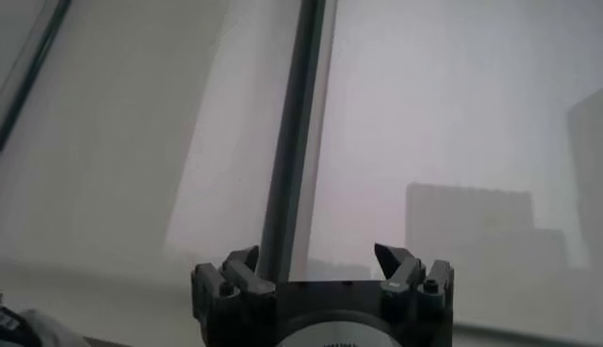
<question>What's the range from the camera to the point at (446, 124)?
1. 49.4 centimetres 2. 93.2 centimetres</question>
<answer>2</answer>
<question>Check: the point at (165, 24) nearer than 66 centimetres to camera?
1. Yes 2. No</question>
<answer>2</answer>
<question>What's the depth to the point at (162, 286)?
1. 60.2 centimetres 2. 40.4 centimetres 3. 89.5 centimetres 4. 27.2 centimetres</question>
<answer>3</answer>
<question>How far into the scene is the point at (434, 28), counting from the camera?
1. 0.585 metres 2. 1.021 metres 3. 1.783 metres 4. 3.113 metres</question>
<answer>2</answer>
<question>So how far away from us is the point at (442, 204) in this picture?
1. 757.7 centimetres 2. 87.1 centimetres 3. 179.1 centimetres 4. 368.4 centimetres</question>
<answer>2</answer>
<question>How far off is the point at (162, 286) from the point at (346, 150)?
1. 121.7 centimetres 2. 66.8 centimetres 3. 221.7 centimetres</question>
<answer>2</answer>
